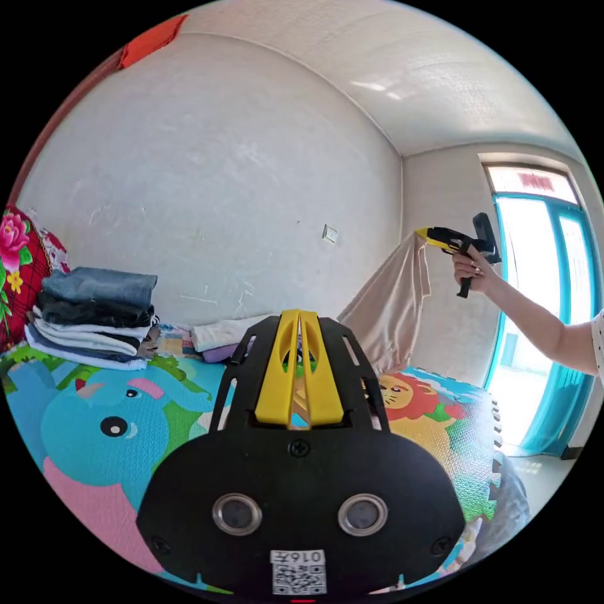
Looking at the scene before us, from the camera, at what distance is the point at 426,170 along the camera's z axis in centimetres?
172.0

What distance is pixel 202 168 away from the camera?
72.2 centimetres

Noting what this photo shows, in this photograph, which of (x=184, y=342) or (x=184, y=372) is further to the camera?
(x=184, y=342)

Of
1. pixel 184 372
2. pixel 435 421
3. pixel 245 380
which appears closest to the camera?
pixel 245 380

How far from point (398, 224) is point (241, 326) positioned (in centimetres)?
230.9

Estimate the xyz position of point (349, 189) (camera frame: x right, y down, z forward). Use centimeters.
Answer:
(41.7, -109.5, 140.2)

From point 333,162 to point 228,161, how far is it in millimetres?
938

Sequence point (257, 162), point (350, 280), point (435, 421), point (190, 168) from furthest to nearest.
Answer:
1. point (350, 280)
2. point (257, 162)
3. point (190, 168)
4. point (435, 421)

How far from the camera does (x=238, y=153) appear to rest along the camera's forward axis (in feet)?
2.671

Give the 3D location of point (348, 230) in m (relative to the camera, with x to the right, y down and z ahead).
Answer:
(0.386, -0.677, 1.454)

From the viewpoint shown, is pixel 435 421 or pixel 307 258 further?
pixel 307 258

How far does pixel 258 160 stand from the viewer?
2.953 ft

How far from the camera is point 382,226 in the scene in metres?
1.777

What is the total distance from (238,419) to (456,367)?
2.167m

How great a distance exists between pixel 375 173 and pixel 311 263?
1524mm

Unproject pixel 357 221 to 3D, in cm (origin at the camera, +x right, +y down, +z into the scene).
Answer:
(50.0, -80.5, 151.5)

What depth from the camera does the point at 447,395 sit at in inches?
20.04

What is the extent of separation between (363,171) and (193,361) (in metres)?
2.154

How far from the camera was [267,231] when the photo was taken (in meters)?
1.033

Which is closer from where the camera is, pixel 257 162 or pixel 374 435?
pixel 374 435

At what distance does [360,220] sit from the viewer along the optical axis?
153.4 centimetres

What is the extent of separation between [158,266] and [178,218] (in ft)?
0.887

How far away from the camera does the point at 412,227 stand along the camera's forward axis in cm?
195.4
